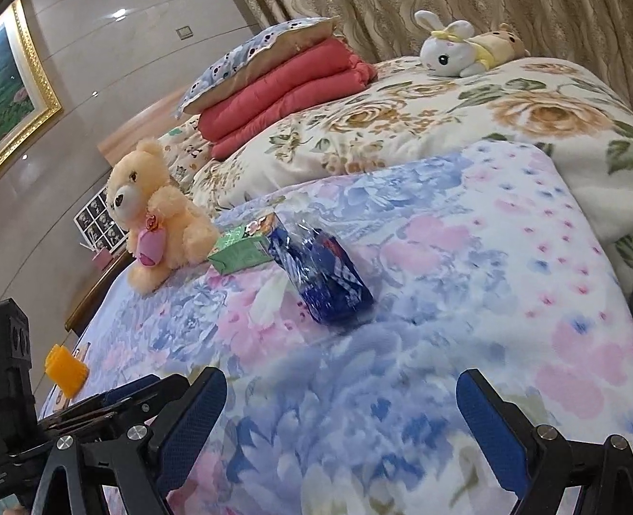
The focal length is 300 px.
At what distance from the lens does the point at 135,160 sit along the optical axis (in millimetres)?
359

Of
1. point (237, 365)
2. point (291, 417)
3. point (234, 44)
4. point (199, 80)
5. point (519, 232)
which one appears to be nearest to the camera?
point (291, 417)

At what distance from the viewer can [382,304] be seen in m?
0.196

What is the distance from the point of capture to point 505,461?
58mm

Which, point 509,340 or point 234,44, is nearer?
point 509,340

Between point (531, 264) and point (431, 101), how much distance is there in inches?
16.98

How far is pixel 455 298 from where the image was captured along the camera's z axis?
0.168m

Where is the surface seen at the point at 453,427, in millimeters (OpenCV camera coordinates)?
(64, 79, 112)

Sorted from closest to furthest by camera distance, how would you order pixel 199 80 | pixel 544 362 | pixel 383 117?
1. pixel 544 362
2. pixel 383 117
3. pixel 199 80

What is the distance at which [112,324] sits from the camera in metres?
0.431

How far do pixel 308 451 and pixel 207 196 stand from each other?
85.9 cm

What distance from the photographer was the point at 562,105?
0.257 metres

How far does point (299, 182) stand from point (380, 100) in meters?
0.240

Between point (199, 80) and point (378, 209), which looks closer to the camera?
point (378, 209)

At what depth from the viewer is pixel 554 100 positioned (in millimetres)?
270

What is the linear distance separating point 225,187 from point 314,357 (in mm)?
698

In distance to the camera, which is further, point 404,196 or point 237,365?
point 404,196

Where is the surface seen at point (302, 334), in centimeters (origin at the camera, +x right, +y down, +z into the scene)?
(-1.1, 5.6, 20.9)

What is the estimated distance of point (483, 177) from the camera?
0.250 metres

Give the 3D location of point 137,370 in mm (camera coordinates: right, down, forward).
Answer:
(-212, 123, 281)

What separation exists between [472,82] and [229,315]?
58.1 cm

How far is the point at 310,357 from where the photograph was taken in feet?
0.611

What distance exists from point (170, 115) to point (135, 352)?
1.227m
